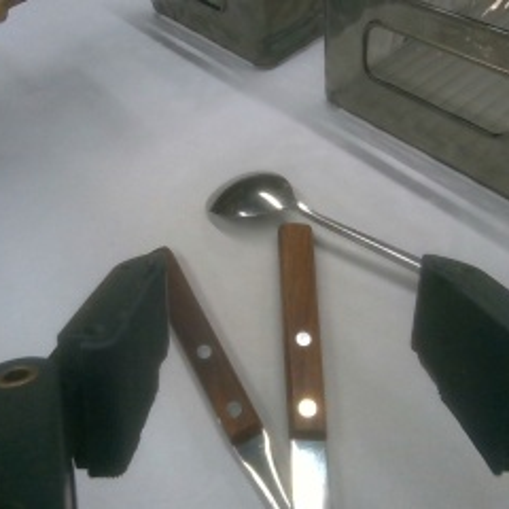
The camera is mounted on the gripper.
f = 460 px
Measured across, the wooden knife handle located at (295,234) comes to 13 mm.
